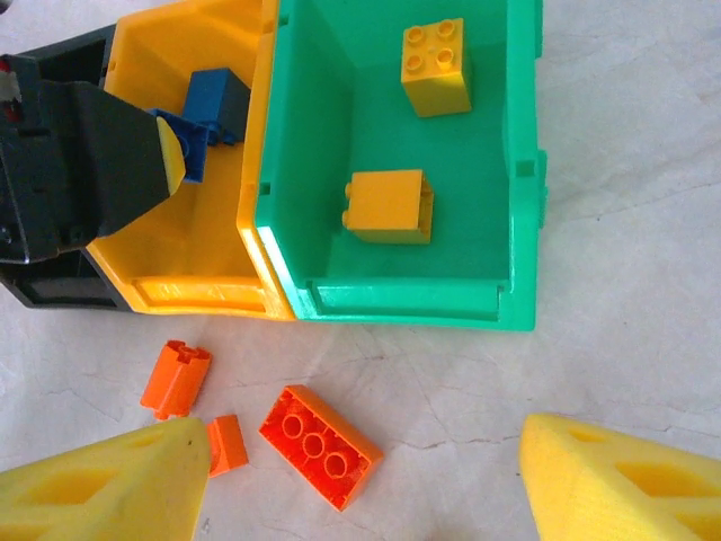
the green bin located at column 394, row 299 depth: 21.3 cm
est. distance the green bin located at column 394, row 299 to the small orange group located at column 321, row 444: 9.4 cm
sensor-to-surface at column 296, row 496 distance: 25.7 cm
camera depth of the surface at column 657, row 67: 22.3 cm
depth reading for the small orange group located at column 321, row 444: 24.2 cm
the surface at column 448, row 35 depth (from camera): 22.1 cm
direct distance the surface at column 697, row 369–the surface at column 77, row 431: 40.0 cm
